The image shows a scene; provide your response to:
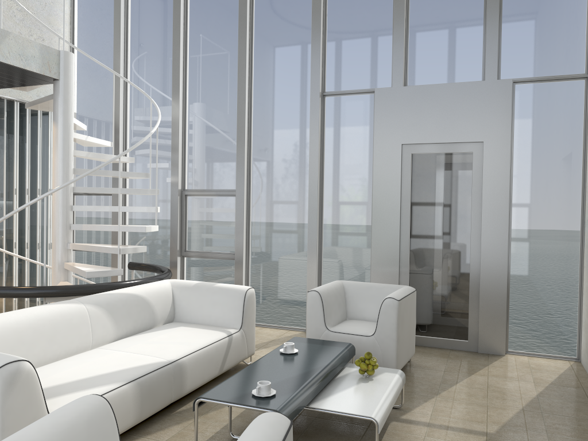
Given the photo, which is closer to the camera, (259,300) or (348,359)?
(348,359)

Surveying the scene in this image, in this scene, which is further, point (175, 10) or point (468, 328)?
point (175, 10)

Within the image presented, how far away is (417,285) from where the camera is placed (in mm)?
5315

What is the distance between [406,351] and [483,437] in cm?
123

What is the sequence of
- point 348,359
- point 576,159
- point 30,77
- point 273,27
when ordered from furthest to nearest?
point 273,27 > point 30,77 > point 576,159 > point 348,359

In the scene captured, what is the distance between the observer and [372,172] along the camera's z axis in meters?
5.55

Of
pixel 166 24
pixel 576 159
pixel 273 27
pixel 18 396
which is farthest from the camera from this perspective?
pixel 166 24

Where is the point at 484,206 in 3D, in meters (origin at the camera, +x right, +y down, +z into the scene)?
(1.88, -0.14, 5.04)

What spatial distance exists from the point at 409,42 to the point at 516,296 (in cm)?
284

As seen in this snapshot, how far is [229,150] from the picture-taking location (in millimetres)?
6186

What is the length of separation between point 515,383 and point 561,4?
355cm

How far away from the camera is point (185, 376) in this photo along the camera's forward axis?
3.53 meters

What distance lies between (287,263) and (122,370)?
2.99m

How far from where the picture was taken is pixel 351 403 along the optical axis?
2956mm

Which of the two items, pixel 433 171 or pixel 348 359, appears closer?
pixel 348 359

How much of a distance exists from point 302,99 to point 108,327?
10.9ft

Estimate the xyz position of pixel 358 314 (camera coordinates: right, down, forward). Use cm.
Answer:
(60, 88, 476)

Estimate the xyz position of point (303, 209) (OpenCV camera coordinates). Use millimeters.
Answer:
(109, -129, 5853)

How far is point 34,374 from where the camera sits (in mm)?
2355

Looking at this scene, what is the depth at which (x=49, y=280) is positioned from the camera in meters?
6.82

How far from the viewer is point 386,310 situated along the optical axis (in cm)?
412

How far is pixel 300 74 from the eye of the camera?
19.2 feet

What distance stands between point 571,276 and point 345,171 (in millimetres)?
2473
